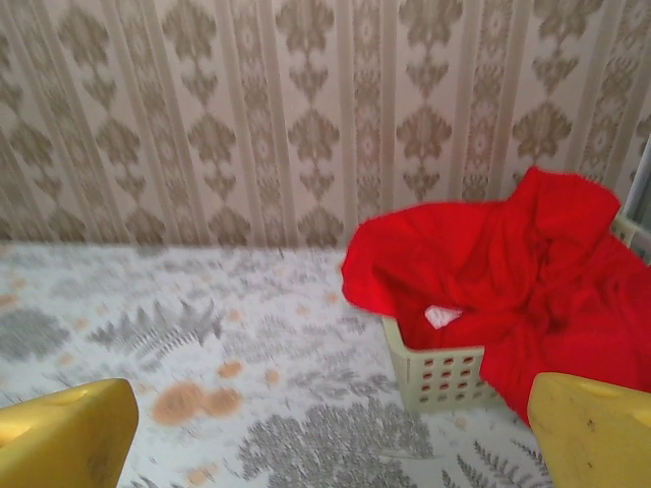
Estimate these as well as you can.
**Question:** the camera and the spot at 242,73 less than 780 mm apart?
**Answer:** yes

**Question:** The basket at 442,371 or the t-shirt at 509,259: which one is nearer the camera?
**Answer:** basket

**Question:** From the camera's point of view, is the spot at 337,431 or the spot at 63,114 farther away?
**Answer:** spot at 63,114

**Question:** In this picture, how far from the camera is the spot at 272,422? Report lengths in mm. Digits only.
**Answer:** 341

